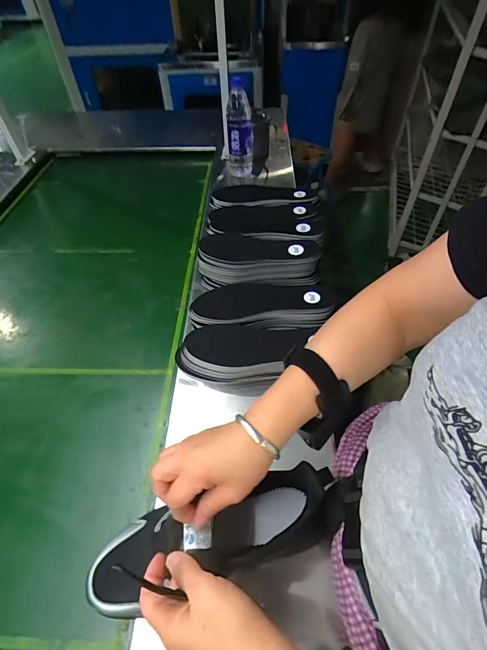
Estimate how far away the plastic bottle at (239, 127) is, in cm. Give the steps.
Opposite edges: (236, 86), (242, 179)
Actual size ≈ 24.1 cm
Size in the image = √((242 − 236)² + (179 − 86)²) = 93 px
Focal length ≈ 340 px
Depth = focal length × actual size ÷ size in the image = 340 × 24.1 ÷ 93 = 88.1 cm
